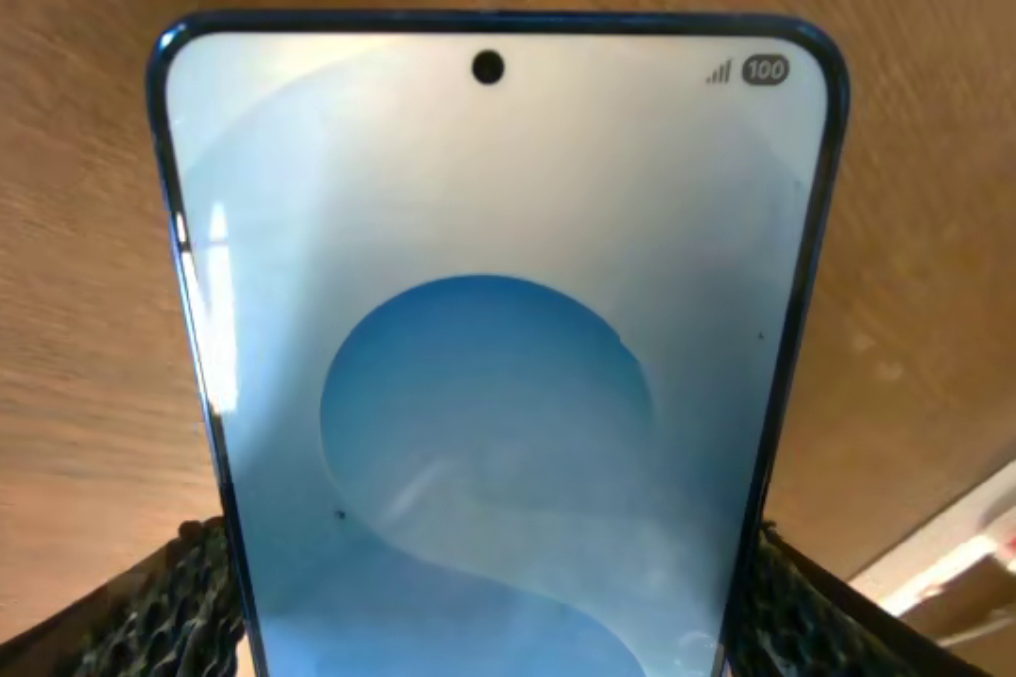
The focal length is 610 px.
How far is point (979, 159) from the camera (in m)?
0.228
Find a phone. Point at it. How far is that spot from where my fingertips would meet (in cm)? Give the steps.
Where the fingertips would meet: pixel (494, 557), depth ≈ 9.5 cm
Phone: pixel (496, 198), depth ≈ 7.2 cm
Forward = object depth - fingertip depth = 7.2 - 9.5 = -2.3 cm
Right of the fingertips ≈ 0.0 cm
Down from the fingertips ≈ -5.0 cm
Total distance = sqrt(forward^2 + right^2 + down^2) = sqrt((-2.3)^2 + 0.0^2 + (-5.0)^2) = 5.5 cm
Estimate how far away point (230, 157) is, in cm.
7.1
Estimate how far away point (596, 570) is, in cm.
9.2
